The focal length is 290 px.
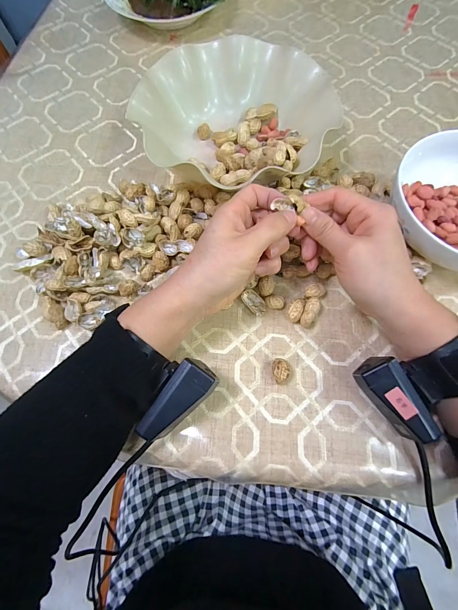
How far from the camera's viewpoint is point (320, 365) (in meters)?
0.274

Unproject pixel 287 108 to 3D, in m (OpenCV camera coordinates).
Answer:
(0.074, -0.251, 0.366)

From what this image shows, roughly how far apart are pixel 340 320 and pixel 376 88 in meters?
0.367

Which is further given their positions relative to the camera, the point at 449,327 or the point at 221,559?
the point at 221,559

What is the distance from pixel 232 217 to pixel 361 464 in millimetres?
233

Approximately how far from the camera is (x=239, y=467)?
0.795 ft

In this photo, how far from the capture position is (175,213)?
32.4 centimetres

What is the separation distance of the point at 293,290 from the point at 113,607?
1.510 ft

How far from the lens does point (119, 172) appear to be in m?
0.366

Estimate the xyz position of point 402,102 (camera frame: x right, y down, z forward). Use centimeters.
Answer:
(24.4, -28.7, 40.5)

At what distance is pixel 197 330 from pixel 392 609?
1.377ft

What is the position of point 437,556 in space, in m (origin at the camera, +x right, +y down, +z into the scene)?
(0.589, 0.711, 0.811)

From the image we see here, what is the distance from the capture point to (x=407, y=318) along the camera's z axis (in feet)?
0.721

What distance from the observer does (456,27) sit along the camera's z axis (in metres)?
0.466

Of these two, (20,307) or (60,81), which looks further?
(60,81)

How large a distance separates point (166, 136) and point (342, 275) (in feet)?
0.902

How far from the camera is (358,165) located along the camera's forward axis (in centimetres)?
36.4

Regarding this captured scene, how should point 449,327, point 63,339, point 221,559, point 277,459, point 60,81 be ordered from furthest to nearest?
point 60,81
point 221,559
point 63,339
point 277,459
point 449,327

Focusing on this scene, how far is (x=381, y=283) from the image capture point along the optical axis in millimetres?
215

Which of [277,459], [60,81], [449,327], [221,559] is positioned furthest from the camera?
[60,81]

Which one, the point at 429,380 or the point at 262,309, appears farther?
the point at 262,309

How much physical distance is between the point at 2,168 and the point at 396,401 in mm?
513

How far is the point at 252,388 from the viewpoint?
26.8 centimetres
